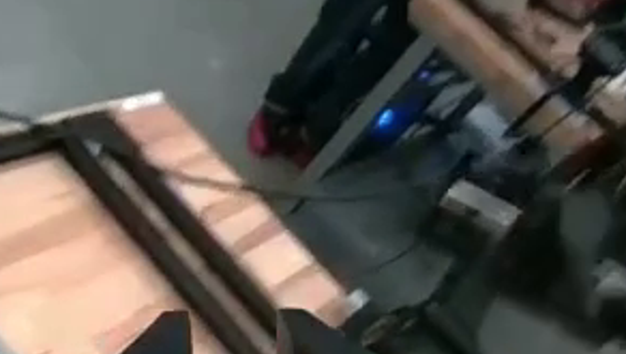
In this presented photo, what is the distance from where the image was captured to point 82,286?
573mm

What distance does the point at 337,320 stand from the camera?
74.5 cm

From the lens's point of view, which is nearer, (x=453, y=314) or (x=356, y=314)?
(x=453, y=314)

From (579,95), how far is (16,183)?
141.2cm

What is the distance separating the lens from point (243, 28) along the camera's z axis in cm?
304.2

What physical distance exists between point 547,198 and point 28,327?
0.38 m

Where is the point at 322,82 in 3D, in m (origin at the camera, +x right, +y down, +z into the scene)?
(0.020, -0.291, 2.231)

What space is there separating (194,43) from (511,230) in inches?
97.04

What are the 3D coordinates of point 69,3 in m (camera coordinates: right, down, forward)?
(-0.871, -0.627, 2.416)

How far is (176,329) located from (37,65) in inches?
86.08

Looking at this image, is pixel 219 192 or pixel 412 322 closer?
pixel 412 322

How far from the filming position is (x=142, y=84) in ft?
7.63

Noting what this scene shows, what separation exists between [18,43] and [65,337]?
182.6 centimetres

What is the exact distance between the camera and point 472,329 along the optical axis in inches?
20.72

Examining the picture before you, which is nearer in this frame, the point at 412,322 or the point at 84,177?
the point at 412,322

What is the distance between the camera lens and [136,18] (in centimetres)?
260.4

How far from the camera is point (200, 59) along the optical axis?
2653 mm

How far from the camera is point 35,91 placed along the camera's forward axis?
1.99 metres

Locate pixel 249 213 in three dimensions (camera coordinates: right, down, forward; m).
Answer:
(-0.073, 0.041, 0.782)

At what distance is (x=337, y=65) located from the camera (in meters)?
2.18

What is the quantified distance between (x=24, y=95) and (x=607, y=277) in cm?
190.5
